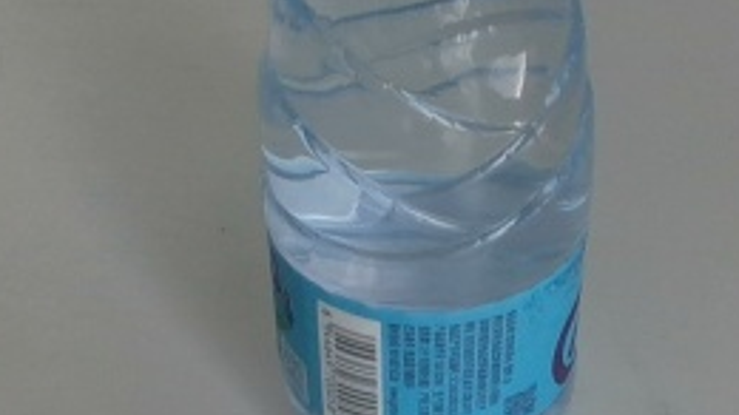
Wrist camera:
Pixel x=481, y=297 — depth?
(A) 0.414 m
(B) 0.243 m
B
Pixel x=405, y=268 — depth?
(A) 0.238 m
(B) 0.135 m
A
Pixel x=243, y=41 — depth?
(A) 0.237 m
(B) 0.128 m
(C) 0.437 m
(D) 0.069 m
C
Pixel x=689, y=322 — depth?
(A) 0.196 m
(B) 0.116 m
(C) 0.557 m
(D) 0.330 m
D
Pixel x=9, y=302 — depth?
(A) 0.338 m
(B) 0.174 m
A
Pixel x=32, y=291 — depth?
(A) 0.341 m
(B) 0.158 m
A
